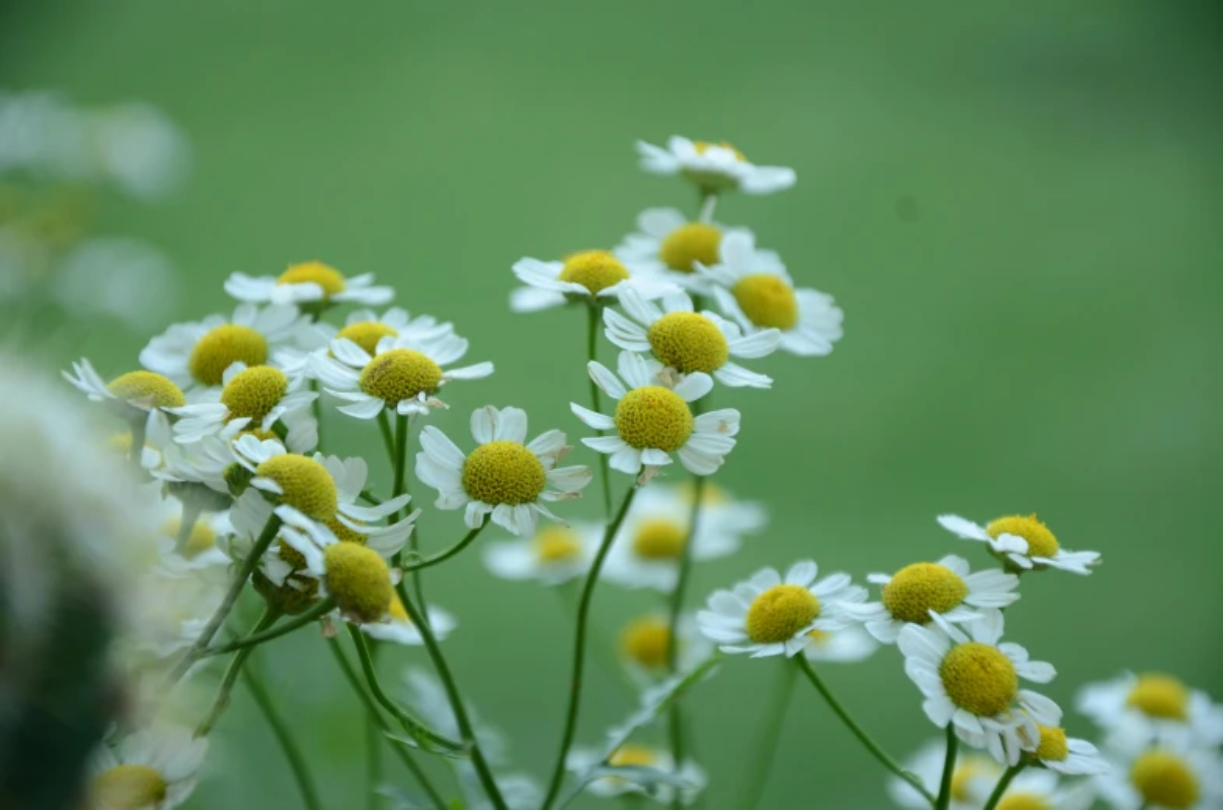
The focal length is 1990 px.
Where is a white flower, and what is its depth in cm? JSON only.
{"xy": [394, 373], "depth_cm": 21.3}
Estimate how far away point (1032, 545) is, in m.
0.220
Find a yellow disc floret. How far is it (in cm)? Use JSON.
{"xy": [504, 474], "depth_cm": 21.2}
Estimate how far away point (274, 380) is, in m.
0.209
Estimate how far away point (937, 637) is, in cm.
20.6
